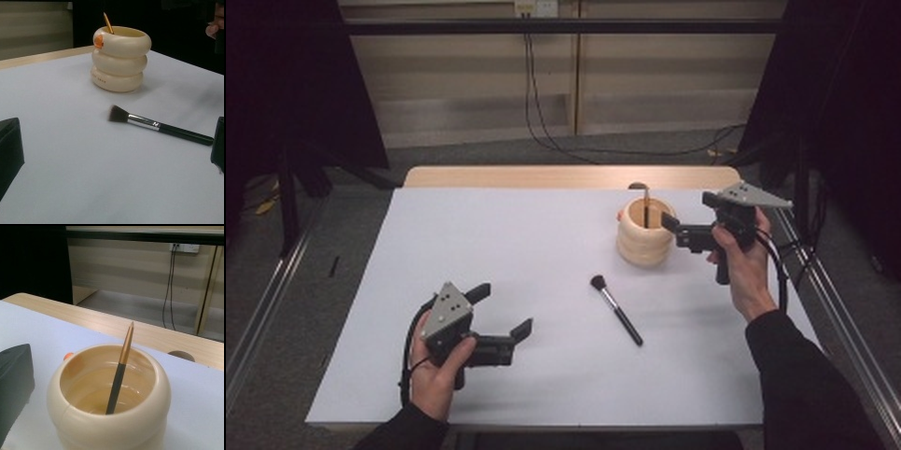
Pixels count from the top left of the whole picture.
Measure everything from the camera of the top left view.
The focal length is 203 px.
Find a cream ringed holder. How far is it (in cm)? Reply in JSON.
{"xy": [121, 58], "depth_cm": 33.3}
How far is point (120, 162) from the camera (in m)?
0.232
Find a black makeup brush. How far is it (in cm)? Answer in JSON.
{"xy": [160, 125], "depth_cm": 28.3}
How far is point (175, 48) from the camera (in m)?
0.991
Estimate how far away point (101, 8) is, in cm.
129.4
